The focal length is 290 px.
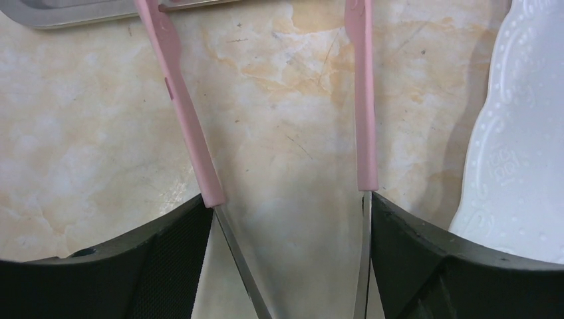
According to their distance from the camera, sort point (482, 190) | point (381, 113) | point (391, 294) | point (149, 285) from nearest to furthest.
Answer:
1. point (149, 285)
2. point (391, 294)
3. point (482, 190)
4. point (381, 113)

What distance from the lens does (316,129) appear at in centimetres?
16.0

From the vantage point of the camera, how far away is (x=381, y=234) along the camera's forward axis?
0.115m

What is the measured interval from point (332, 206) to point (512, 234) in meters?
0.091

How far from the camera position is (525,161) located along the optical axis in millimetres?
149

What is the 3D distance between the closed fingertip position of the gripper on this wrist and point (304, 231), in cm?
2.1

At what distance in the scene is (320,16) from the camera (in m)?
0.172

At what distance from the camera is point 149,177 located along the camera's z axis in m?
0.158

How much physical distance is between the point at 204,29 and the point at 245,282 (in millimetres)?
147

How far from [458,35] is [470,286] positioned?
0.522 ft

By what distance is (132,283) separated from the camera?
0.223 ft

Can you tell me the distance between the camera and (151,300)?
0.078 meters

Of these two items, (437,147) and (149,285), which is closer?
(149,285)

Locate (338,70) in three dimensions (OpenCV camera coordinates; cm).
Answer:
(3.0, -5.2, 16.6)

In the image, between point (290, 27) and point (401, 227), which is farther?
point (290, 27)

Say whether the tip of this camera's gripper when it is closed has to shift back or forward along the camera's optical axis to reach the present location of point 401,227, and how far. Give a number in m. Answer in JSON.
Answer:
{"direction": "back", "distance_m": 0.054}

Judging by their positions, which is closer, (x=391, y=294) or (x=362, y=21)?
(x=391, y=294)

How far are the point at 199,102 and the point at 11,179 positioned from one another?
11.4cm

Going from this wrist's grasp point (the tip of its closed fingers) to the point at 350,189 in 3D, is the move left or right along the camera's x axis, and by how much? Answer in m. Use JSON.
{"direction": "right", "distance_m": 0.034}

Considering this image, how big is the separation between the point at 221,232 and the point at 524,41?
0.629 ft

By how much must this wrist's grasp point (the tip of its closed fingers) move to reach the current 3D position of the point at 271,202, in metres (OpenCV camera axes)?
(-0.008, 0.004, 0.005)

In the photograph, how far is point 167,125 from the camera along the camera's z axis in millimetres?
163

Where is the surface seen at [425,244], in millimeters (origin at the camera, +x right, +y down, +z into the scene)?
(39, 24, 80)

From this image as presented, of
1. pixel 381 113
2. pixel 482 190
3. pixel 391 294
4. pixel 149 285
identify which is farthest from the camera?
pixel 381 113

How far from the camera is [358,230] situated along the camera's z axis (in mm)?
150

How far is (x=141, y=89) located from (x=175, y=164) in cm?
5.0

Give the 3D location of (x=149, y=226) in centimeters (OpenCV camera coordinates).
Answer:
(-4.5, 2.2, 9.4)
